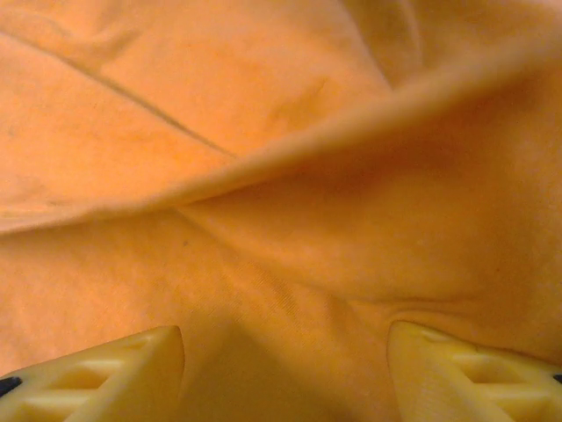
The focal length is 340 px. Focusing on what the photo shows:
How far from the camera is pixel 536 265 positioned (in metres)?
0.105

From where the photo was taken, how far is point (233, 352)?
0.103 metres

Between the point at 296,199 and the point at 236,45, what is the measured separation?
8.0 cm

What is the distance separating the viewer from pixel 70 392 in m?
0.060

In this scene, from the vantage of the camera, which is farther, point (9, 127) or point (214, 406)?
point (9, 127)

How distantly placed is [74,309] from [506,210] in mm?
147

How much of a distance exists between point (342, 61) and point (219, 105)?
5.3 centimetres

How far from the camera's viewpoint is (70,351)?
0.347 feet

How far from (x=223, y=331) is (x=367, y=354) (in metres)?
0.044

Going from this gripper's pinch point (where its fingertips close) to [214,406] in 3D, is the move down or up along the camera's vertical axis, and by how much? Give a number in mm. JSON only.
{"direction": "down", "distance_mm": 21}

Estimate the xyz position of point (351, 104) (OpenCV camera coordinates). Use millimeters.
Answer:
(26, -41, 130)

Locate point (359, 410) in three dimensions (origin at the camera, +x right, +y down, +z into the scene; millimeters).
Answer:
(22, 56, 96)

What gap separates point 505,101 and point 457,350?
10.5 cm

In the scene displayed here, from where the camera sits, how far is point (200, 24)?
0.159 m

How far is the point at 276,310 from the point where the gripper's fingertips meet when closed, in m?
0.015

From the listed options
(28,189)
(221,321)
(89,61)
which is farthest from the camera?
(89,61)

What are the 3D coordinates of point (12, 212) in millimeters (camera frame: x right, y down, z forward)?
(-101, 0, 127)

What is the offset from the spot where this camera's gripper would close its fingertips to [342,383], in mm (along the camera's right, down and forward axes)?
(16, 14, 5)

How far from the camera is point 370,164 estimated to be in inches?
4.90

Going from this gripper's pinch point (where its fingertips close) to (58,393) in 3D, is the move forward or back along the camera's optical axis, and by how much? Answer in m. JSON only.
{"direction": "back", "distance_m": 0.033}

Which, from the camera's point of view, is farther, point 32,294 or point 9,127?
point 9,127

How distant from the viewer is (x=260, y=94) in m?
0.139

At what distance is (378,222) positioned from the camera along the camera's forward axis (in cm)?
11.4

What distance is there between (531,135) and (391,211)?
6.3cm

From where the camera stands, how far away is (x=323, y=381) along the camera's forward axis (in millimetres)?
99

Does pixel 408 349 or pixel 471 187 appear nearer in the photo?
pixel 408 349

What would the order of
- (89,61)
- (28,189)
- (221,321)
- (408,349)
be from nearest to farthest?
1. (408,349)
2. (221,321)
3. (28,189)
4. (89,61)
